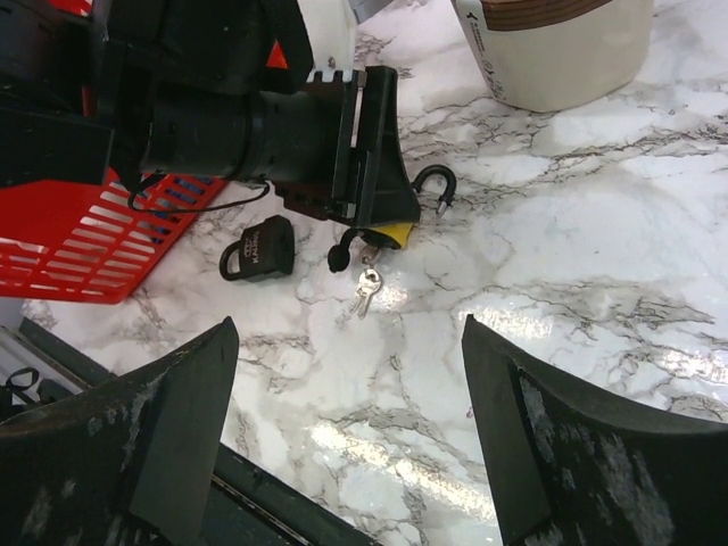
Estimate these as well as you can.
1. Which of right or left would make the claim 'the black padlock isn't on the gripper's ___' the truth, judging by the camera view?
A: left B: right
B
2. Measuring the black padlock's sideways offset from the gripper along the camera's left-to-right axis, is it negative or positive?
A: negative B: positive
A
